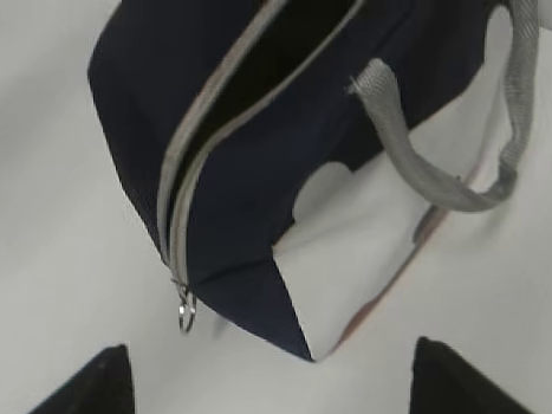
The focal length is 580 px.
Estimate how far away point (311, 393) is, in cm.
38.5
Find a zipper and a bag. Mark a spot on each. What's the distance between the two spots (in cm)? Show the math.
Zipper: pixel (174, 254), depth ≈ 30.1 cm
Bag: pixel (258, 129), depth ≈ 23.3 cm
Difference in the image plane ≈ 6.7 cm
Depth difference = 30.1 - 23.3 = 6.8 cm
Straight-line distance = √(difference in the image plane² + depth difference²) = √(6.7² + 6.8²) = 9.5 cm
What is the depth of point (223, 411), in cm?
38.6
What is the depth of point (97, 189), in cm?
48.2
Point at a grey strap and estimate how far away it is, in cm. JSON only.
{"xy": [376, 88], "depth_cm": 20.5}
